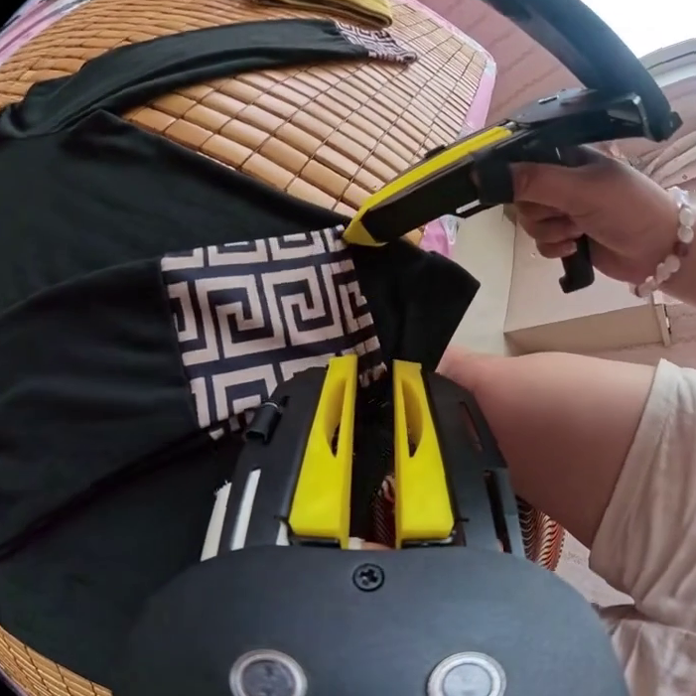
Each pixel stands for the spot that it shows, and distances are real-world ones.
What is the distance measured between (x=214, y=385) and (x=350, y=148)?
305mm

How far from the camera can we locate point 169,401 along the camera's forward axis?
188 mm

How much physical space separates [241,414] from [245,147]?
264mm

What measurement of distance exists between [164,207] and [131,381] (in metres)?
0.148

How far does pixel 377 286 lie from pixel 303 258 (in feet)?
0.251

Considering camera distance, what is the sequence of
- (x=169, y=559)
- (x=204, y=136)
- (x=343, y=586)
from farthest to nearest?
(x=204, y=136) > (x=169, y=559) > (x=343, y=586)

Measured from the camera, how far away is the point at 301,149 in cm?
27.0

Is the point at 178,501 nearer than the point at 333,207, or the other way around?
the point at 178,501

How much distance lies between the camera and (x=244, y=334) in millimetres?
219

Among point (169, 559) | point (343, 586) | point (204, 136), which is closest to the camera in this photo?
point (343, 586)

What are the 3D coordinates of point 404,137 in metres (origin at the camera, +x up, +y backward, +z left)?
(0.308, -0.340, -0.074)

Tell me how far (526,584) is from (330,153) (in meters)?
0.374

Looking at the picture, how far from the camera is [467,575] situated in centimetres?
4.2

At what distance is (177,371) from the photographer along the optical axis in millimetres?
195

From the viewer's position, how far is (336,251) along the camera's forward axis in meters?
0.256

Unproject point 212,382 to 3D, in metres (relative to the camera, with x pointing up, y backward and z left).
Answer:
(-0.026, -0.204, 0.104)

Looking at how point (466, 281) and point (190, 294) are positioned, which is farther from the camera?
point (466, 281)

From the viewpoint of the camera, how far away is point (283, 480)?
0.072 meters

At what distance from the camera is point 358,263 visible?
0.266 meters

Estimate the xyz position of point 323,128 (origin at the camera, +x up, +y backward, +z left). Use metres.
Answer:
(0.268, -0.286, 0.038)

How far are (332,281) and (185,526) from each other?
0.799 feet

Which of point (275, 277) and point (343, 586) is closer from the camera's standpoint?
point (343, 586)

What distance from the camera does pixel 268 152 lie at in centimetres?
25.5
